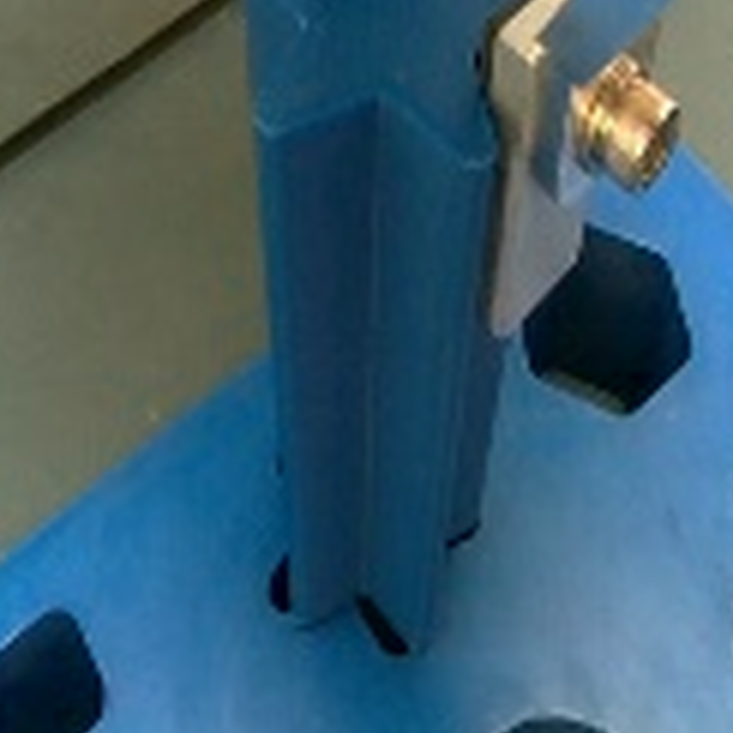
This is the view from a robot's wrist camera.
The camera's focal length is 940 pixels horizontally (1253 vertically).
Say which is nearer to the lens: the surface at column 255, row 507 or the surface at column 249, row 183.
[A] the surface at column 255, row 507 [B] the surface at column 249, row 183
[A] the surface at column 255, row 507
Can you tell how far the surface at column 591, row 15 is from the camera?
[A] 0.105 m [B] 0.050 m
[A] 0.105 m
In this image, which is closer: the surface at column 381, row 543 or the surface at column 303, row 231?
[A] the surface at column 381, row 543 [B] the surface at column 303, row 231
[B] the surface at column 303, row 231
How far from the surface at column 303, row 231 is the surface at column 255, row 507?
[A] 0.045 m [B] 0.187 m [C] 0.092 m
[C] 0.092 m
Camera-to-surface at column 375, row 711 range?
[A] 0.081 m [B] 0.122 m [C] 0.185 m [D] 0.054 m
[C] 0.185 m
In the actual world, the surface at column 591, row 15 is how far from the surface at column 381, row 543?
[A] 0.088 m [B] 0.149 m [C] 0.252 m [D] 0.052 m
[A] 0.088 m
